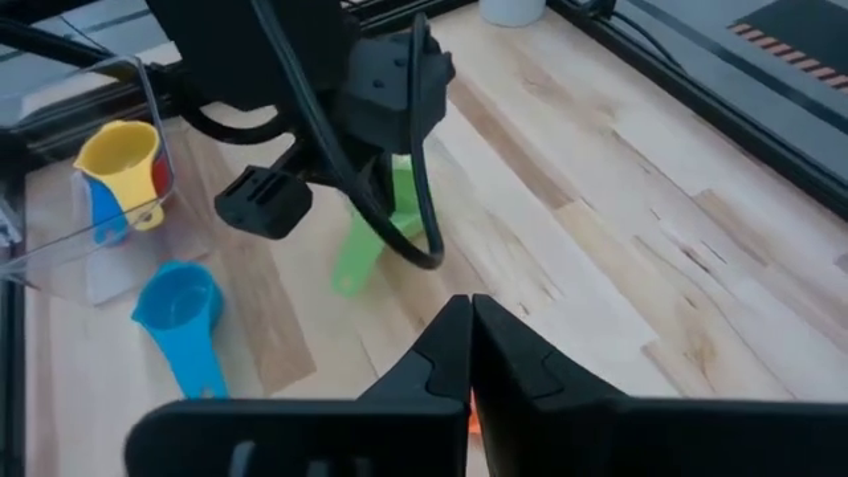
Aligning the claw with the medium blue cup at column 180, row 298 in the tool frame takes 9.6 in to the left and 5.3 in down.
